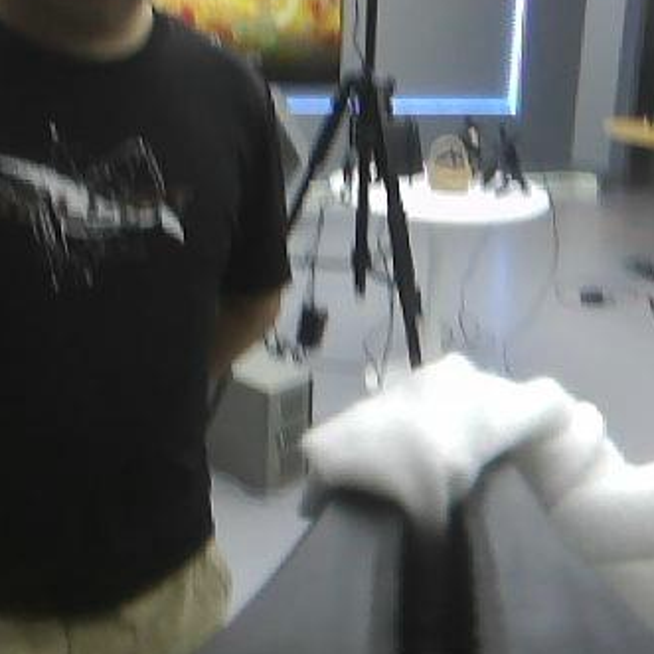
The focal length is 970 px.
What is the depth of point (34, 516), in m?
0.717
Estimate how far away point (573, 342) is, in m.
3.583
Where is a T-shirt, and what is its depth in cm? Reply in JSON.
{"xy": [48, 216], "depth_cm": 65.3}
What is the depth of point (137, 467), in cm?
75.6
